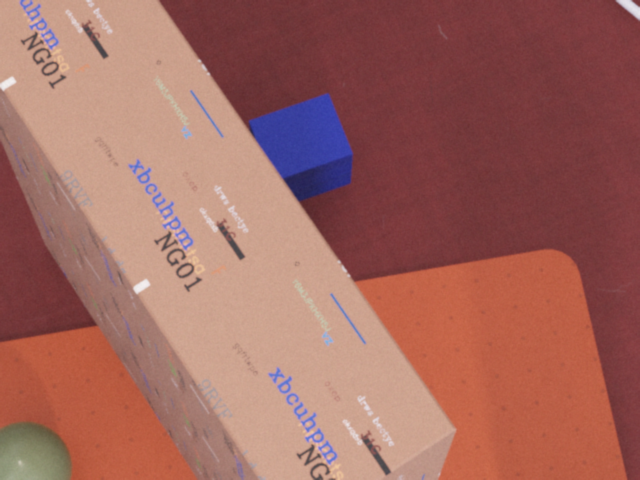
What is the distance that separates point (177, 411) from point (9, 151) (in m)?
0.118

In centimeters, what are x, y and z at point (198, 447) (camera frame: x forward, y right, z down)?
(70.7, -4.5, 7.7)

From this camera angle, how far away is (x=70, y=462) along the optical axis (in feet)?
2.642

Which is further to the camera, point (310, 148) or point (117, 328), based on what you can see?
point (310, 148)

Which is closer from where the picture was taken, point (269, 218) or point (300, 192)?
point (269, 218)

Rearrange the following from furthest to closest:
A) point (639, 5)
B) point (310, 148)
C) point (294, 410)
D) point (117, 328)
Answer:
point (639, 5)
point (310, 148)
point (117, 328)
point (294, 410)

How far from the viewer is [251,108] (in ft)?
2.892

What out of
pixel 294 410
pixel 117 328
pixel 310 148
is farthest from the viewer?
pixel 310 148

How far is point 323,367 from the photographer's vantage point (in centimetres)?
56.3

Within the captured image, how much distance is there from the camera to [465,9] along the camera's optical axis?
898mm

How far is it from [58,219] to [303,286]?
0.497ft

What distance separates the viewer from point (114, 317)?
2.355 ft

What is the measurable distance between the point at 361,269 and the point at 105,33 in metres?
0.288

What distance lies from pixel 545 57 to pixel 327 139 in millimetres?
123

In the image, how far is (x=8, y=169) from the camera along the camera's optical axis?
2.859 feet

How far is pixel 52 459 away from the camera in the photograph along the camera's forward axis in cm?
79.4

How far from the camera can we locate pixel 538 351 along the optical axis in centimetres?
84.5

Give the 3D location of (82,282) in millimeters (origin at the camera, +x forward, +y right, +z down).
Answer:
(771, -96, 17)

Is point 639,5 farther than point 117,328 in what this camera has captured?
Yes

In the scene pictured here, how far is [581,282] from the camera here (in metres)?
0.855

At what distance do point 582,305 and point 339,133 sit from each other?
134 millimetres

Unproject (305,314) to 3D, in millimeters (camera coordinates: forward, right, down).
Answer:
(568, -4, 22)

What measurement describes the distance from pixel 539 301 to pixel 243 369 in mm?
314
